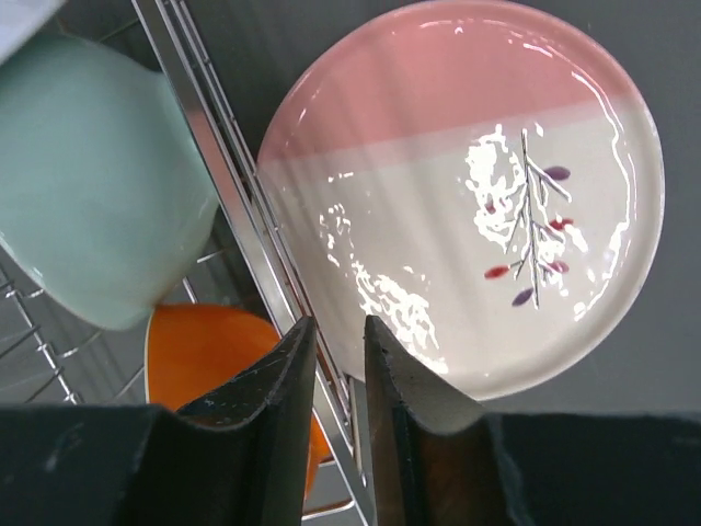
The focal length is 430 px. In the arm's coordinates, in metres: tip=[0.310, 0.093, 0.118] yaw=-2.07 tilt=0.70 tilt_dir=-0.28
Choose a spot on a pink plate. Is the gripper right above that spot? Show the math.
Pink plate: at (461, 175)
Going straight down, the gripper lands at: (373, 268)
Gap right in the picture: about 0.046 m
Gap up in the picture: about 0.054 m
Picture right, in the arm's axes = (cos(yaw), sin(yaw)) = (cos(-2.07), sin(-2.07)) = (-0.479, -0.878)
Picture up, in the arm's axes = (-sin(yaw), cos(yaw)) = (0.878, -0.479)
Move = gap right * picture right + gap up * picture up = 0.046 * (-0.479, -0.878) + 0.054 * (0.878, -0.479) = (0.025, -0.066) m
Goal = tip + move = (0.310, 0.093) + (0.025, -0.066) = (0.335, 0.027) m
Length of the move = sqrt(0.025^2 + (-0.066)^2) = 0.071 m
Lined up (within 0.02 m)? 0.071 >= 0.02, so no
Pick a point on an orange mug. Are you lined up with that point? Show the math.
Orange mug: at (200, 345)
Going straight down, the gripper lands at: (373, 268)
Gap right in the picture: about -0.055 m
Gap up in the picture: about -0.013 m
Picture right, in the arm's axes = (cos(yaw), sin(yaw)) = (cos(-2.07), sin(-2.07)) = (-0.479, -0.878)
Picture up, in the arm's axes = (-sin(yaw), cos(yaw)) = (0.878, -0.479)
Move = gap right * picture right + gap up * picture up = -0.055 * (-0.479, -0.878) + (-0.013) * (0.878, -0.479) = (0.015, 0.055) m
Goal = tip + move = (0.310, 0.093) + (0.015, 0.055) = (0.325, 0.148) m
Length of the move = sqrt(0.015^2 + 0.055^2) = 0.057 m
Lined up (within 0.02 m)? 0.057 >= 0.02, so no
